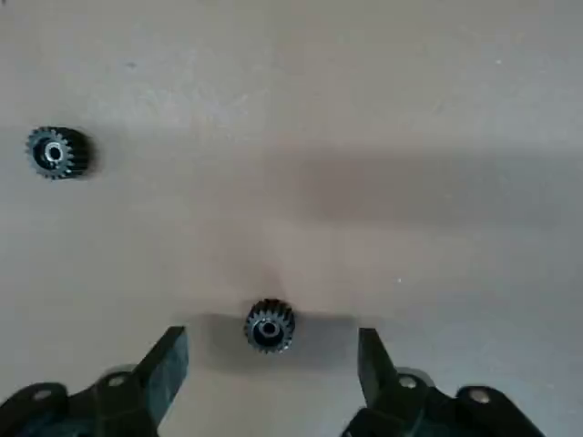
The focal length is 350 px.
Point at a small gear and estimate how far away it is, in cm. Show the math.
Position in the image: (270, 323)
Edge pixels: (263, 351), (276, 300)
Size in the image = sqrt((276 - 263)^2 + (351 - 300)^2) = 53 px
Real size: about 2.2 cm
Depth = focal length * real size / size in the image = 350 * 2.2 / 53 = 14.5 cm
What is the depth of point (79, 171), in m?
0.15
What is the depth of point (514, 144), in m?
0.14
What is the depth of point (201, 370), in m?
0.17
